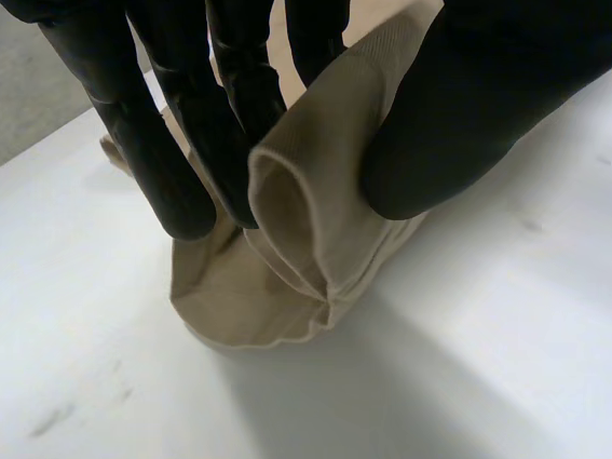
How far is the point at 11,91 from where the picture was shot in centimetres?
62.3

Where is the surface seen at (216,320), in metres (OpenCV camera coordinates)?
(-0.051, 0.051, 0.238)

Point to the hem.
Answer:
[300,230]

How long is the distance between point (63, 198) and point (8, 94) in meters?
0.299

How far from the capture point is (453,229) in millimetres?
226

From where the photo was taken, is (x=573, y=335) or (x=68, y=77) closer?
(x=573, y=335)

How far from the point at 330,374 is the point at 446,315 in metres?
0.060

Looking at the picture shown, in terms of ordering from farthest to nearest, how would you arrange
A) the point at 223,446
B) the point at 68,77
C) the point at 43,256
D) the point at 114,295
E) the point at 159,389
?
the point at 68,77, the point at 43,256, the point at 114,295, the point at 159,389, the point at 223,446

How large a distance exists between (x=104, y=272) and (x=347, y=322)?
206 millimetres

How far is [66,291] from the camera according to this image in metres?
0.321

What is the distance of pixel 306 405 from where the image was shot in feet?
0.622

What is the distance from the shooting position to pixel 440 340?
189 mm

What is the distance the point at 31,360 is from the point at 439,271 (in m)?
0.267

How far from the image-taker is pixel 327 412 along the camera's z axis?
184 mm

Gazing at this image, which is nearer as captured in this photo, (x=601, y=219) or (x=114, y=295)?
(x=601, y=219)

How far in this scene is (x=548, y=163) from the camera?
0.778 ft

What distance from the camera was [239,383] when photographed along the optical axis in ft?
0.686

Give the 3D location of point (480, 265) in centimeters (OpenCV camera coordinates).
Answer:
(8.5, 1.7, 20.7)
